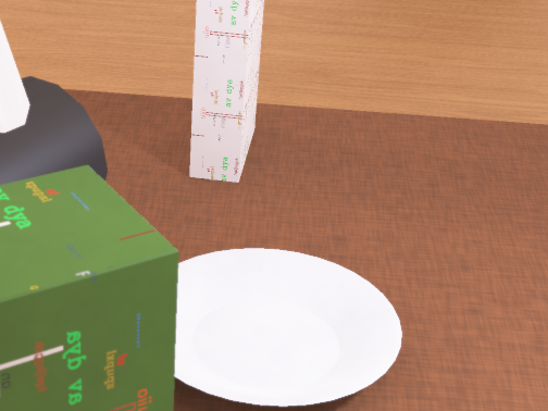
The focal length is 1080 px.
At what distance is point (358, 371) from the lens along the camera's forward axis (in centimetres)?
62.6

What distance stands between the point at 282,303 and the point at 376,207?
16.1 centimetres

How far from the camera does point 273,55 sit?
2852mm

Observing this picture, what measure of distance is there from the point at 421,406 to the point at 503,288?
0.484 feet

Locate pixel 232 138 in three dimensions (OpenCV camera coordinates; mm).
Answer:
(-32, -51, 824)

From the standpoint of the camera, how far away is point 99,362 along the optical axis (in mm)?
373

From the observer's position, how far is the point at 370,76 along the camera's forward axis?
277.3 cm

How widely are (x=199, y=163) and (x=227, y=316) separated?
7.52 inches

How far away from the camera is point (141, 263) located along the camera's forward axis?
364mm

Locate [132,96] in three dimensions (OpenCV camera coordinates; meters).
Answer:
(-0.128, -0.099, 0.971)

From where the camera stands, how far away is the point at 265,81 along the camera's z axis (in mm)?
2703

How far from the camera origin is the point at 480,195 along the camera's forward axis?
2.803 feet

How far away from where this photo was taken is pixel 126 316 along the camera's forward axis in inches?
14.61
